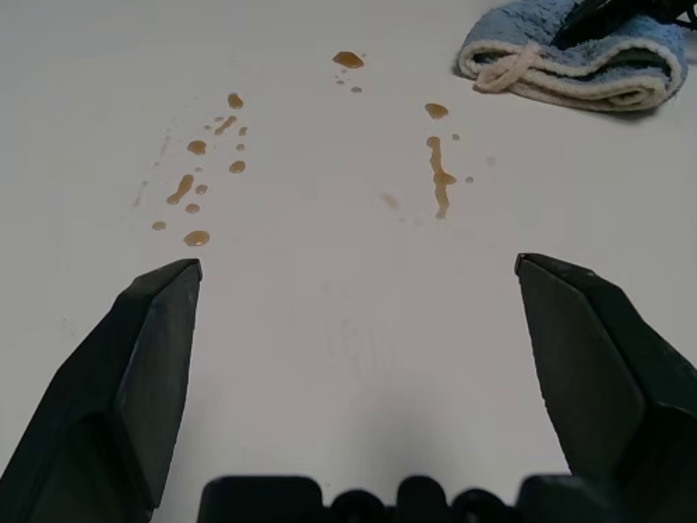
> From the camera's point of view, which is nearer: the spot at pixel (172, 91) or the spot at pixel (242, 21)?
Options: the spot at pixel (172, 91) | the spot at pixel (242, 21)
the spot at pixel (172, 91)
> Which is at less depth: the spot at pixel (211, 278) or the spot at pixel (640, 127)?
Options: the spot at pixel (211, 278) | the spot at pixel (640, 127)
the spot at pixel (211, 278)
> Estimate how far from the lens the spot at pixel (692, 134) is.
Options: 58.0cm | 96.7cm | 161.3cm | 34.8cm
34.8cm
